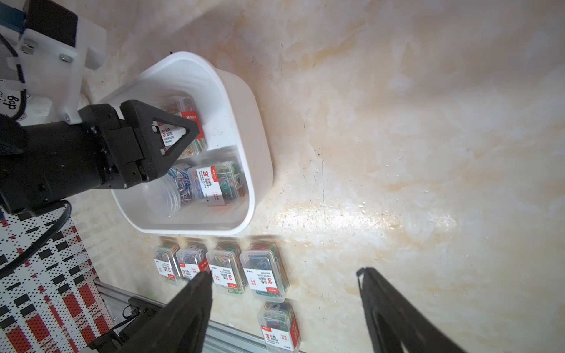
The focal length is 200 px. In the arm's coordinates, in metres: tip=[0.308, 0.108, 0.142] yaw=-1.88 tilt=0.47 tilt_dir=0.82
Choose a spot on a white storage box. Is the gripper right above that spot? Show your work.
White storage box: pixel (185, 74)
Spot straight below the gripper: (337, 192)
Gap right in the picture ≈ -0.157 m
Gap up in the picture ≈ 0.114 m
Picture right, in the arm's axes = (cos(yaw), sin(yaw)) = (cos(-1.88), sin(-1.88)) = (-0.304, -0.953)
Picture up, in the arm's axes = (-sin(yaw), cos(yaw)) = (0.953, -0.304)
Move = gap right * picture right + gap up * picture up = -0.157 * (-0.304, -0.953) + 0.114 * (0.953, -0.304) = (0.156, 0.115) m
Goal = tip + move = (0.308, 0.108) + (0.156, 0.115) = (0.464, 0.223) m
Distance to move = sqrt(0.156^2 + 0.115^2) = 0.194 m
Lined up (within 0.02 m)? 0.194 >= 0.02, so no
